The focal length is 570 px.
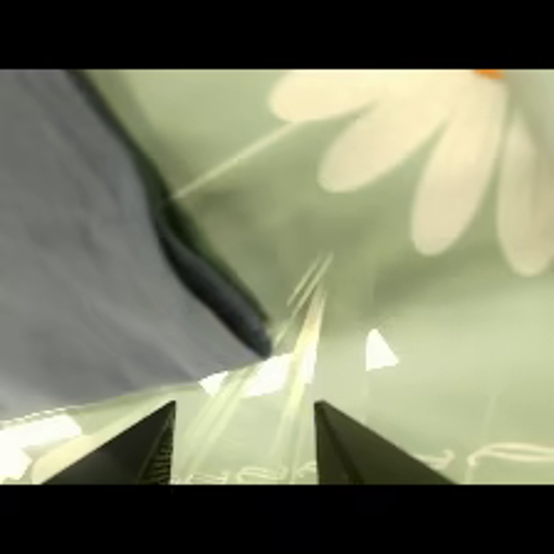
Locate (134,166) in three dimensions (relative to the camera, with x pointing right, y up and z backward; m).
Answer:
(-0.033, 0.044, -0.179)

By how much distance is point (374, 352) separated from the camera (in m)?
0.186

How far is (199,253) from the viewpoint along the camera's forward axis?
0.193 metres

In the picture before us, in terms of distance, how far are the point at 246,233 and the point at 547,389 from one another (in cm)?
10.0

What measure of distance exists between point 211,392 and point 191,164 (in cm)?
10.6

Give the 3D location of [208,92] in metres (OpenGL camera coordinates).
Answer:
(-0.008, 0.058, -0.152)

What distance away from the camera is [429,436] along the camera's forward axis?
199mm

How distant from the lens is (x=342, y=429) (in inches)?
6.63

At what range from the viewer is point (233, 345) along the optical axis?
21.4 centimetres

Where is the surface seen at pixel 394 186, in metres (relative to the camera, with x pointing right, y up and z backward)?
(0.040, 0.031, -0.146)

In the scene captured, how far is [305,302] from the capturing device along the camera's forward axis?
18.5 centimetres

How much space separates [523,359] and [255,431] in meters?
0.117

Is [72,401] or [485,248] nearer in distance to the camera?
[485,248]

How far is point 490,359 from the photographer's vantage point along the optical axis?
0.549 ft

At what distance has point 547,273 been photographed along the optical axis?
144 mm

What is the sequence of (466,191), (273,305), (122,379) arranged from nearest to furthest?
1. (466,191)
2. (273,305)
3. (122,379)

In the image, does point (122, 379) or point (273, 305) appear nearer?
point (273, 305)

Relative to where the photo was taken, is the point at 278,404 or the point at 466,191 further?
the point at 278,404

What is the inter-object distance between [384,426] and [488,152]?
110mm

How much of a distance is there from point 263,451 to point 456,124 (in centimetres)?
16.7

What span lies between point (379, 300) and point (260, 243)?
40 mm

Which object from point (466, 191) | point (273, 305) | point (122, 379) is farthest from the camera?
point (122, 379)

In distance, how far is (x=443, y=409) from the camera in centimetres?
18.8
